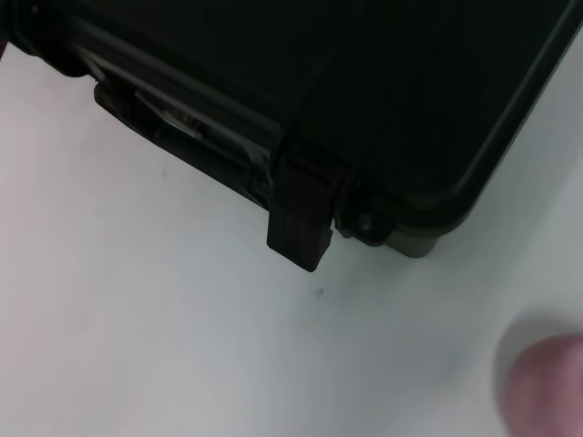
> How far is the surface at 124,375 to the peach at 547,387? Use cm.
20.6
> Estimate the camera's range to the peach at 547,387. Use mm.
249
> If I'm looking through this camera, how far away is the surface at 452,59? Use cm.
19.4
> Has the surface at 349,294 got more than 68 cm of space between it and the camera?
No
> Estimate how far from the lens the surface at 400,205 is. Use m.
0.195
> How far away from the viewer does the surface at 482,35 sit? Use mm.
195
